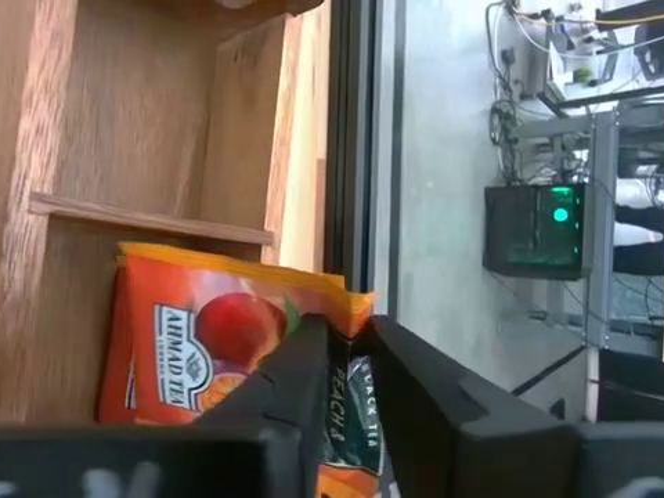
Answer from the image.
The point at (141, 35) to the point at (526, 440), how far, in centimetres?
17.0 centimetres
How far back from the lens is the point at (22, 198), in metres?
0.101 metres
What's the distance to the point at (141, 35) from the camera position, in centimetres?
15.6 centimetres
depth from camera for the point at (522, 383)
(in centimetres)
295.7 centimetres
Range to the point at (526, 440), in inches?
1.8 inches
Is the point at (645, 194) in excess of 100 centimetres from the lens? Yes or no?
Yes
